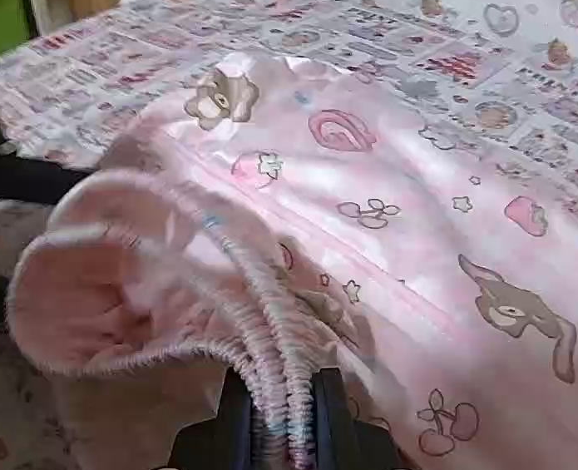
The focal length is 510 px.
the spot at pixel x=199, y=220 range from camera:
13.1 cm
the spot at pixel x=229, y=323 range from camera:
11.7 cm
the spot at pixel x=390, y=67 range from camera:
35.6 cm
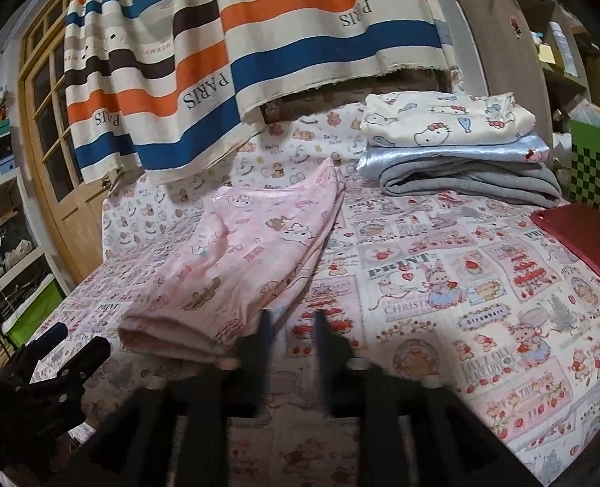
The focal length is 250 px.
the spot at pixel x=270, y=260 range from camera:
20.9 cm
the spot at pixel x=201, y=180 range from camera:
56.2 cm
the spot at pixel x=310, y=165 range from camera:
53.2 cm
